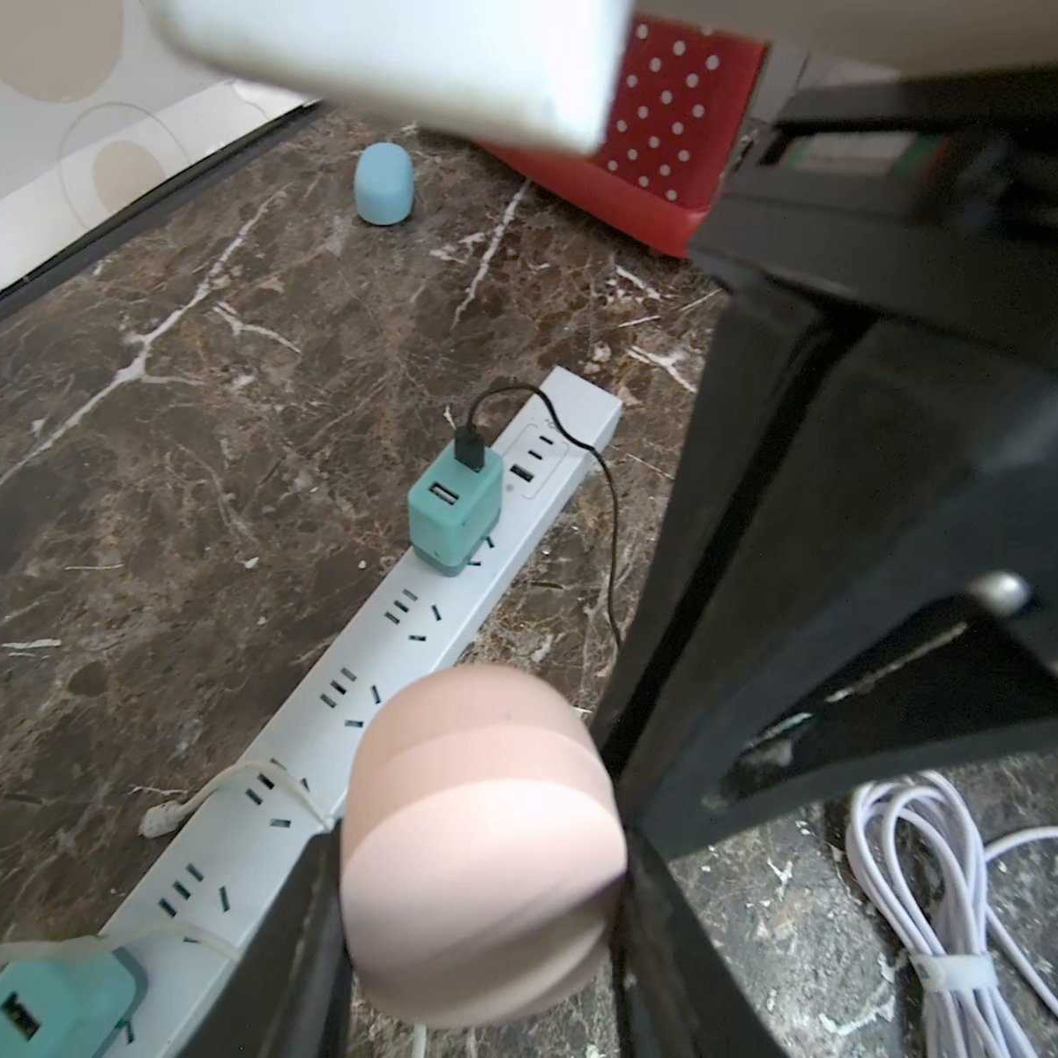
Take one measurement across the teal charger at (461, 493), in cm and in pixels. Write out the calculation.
Actual size ≈ 5.3 cm
Edge pixels: (419, 554), (493, 450)
Size in pixels = √((493 - 419)² + (554 - 450)²) = 128 px
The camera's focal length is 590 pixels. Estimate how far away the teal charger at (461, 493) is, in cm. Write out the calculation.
Distance = focal length · actual size / size in pixels = 590 · 5.3 / 128 = 24.4 cm
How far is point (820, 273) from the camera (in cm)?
7.3
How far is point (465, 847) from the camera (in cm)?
7.5
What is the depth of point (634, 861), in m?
0.08
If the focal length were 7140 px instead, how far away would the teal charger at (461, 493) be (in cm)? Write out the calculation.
Distance = focal length · actual size / size in pixels = 7140 · 5.3 / 128 = 295.6 cm
